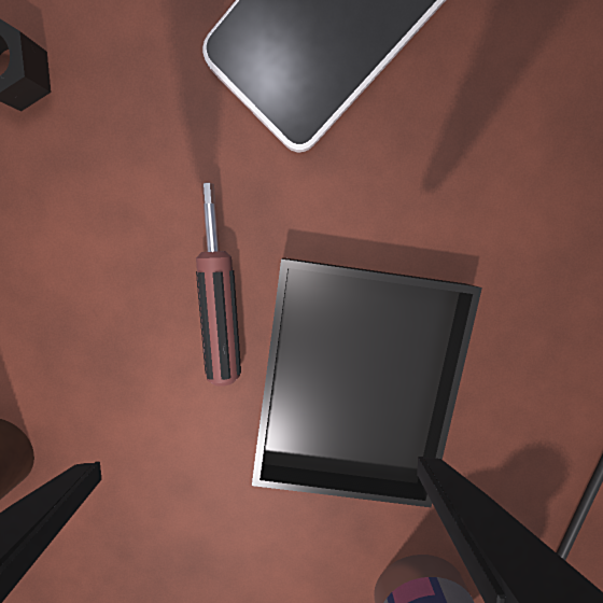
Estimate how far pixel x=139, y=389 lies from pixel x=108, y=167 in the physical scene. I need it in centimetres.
12.3 centimetres
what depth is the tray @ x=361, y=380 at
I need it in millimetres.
195 millimetres
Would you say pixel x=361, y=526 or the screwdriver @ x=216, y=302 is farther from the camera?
pixel x=361, y=526
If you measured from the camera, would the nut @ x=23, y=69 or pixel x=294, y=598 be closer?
the nut @ x=23, y=69
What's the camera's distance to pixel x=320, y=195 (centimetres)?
18.1 centimetres
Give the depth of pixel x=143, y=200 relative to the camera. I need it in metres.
0.181 metres
